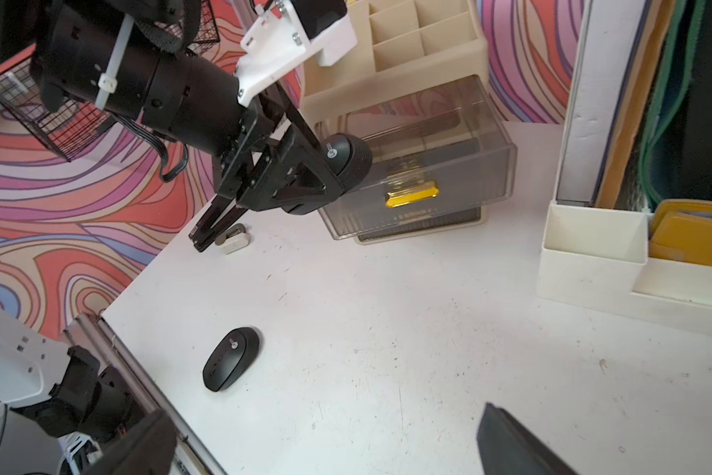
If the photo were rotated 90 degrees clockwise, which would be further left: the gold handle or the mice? The mice.
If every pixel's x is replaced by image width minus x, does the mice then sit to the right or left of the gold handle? Right.
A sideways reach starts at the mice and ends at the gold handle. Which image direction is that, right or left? Right.
